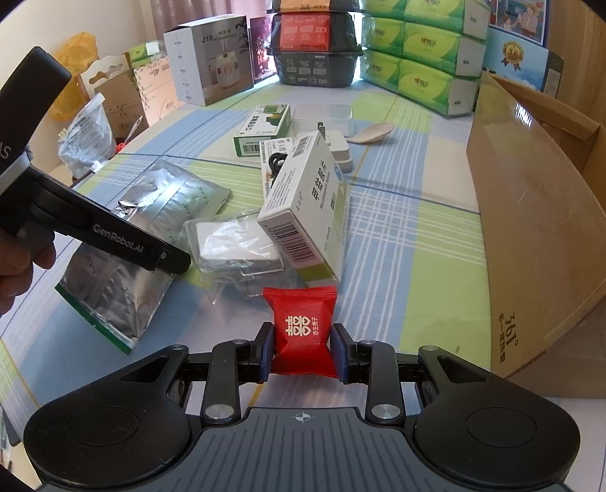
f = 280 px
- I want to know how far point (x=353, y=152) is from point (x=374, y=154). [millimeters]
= 28
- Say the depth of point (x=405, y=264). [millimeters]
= 238
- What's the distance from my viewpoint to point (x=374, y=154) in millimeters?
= 352
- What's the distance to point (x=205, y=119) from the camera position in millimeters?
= 472
